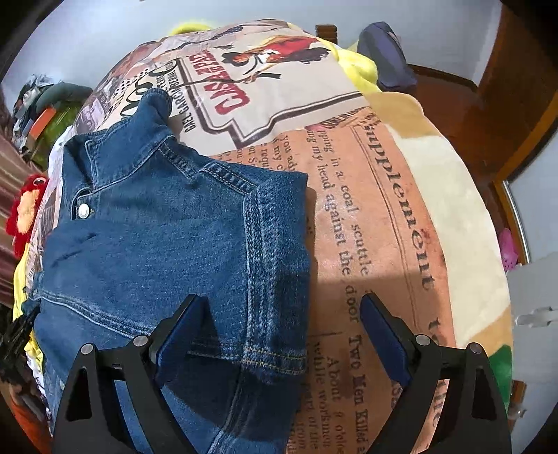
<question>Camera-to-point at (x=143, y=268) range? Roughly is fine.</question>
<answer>Around 12 cm.</answer>
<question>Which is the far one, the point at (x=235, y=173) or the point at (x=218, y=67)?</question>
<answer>The point at (x=218, y=67).</answer>
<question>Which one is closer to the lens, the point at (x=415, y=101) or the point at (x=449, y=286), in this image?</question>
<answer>The point at (x=449, y=286).</answer>
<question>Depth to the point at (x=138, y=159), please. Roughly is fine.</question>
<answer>Around 16 cm.</answer>
